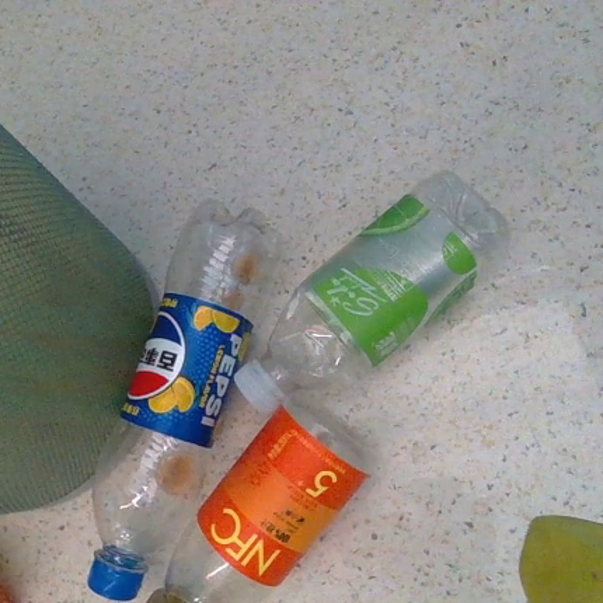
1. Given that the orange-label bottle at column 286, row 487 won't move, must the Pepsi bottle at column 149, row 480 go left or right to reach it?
right
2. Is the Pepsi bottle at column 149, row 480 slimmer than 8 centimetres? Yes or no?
Yes.
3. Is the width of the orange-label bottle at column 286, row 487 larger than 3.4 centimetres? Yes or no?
Yes.
